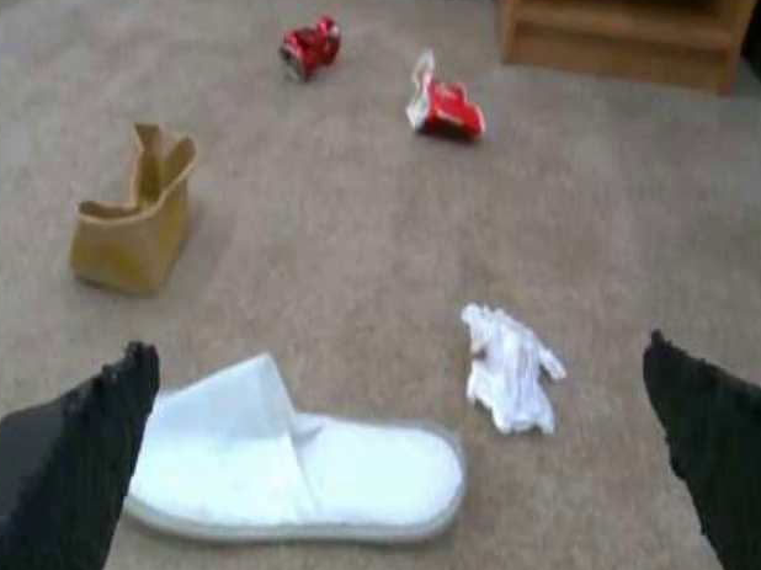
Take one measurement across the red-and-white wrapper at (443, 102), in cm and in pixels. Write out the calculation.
True size: about 8.9 cm
Edges: (413, 129), (461, 87)
Size in pixels = sqrt((461 - 413)^2 + (129 - 87)^2) = 64 px
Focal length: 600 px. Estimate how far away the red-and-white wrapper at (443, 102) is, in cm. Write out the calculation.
Distance from the camera = focal length * true size / size in pixels = 600 * 8.9 / 64 = 83.4 cm
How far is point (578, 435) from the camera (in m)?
0.517
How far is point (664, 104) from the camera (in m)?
1.025
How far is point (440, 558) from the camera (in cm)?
43.2
